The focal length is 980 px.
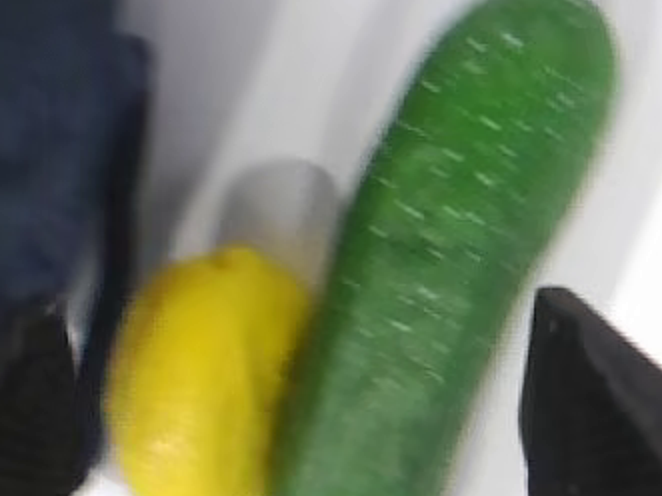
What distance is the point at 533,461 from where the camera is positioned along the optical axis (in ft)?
0.392

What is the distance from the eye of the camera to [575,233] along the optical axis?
270 millimetres

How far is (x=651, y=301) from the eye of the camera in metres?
0.249

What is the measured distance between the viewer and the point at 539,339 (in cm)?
11.3

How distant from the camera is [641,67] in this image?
0.836 ft

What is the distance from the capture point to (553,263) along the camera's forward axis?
275mm

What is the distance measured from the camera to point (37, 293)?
232 mm

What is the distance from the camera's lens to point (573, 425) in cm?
10.5
